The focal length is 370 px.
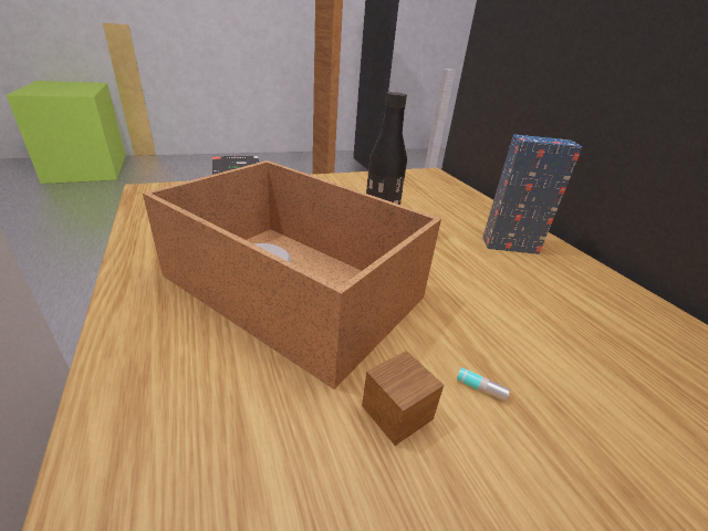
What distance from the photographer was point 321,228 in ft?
1.849

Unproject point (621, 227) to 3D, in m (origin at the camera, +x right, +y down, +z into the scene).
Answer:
(0.448, -0.064, 0.618)

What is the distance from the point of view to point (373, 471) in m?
0.302

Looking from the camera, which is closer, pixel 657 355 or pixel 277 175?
pixel 657 355

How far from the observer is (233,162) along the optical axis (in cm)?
75.4

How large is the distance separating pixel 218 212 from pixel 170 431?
12.26 inches

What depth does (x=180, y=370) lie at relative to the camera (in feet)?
1.226

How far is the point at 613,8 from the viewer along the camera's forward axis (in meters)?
0.582

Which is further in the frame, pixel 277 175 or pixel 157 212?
pixel 277 175

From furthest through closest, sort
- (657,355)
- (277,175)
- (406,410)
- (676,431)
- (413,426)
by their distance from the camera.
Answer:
(277,175) → (657,355) → (676,431) → (413,426) → (406,410)

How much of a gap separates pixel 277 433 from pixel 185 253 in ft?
0.783

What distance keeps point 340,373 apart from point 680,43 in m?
0.640

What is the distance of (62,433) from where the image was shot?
0.309 metres

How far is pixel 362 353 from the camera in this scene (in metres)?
0.394

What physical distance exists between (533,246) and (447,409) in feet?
1.290

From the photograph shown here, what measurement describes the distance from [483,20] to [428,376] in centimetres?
85.3

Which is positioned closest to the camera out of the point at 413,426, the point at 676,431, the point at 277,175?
the point at 413,426

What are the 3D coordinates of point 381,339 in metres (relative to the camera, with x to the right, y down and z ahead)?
(0.031, 0.085, 0.427)

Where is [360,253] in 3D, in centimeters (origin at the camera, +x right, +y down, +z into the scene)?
(0.9, -1.7, 53.8)

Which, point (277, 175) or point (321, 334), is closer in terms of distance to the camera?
point (321, 334)

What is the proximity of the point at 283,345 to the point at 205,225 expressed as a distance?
0.496ft

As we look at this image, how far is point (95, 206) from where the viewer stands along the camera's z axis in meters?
2.041

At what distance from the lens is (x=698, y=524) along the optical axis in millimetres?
287
